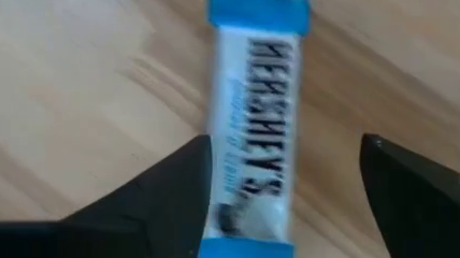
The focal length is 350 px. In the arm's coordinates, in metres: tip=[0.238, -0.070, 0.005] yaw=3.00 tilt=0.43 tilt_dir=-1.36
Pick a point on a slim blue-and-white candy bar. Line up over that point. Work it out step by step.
Slim blue-and-white candy bar: pixel (257, 126)
Going straight down, the gripper lands at: (293, 145)
Offset right in the picture ≈ -0.012 m
Offset up in the picture ≈ 0.006 m
Picture right, in the arm's axes = (cos(yaw), sin(yaw)) = (cos(3.00), sin(3.00)) = (-0.990, 0.141)
Picture up, in the arm's axes = (-sin(yaw), cos(yaw)) = (-0.141, -0.990)
Move = offset right × picture right + offset up × picture up = -0.012 × (-0.990, 0.141) + 0.006 × (-0.141, -0.990) = (0.011, -0.008) m
Target = tip + move = (0.238, -0.070) + (0.011, -0.008) = (0.249, -0.078) m
Length of the move = √(0.011² + (-0.008)²) = 0.014 m
Lined up before the move (within 0.02 m)? 0.014 < 0.02, so yes
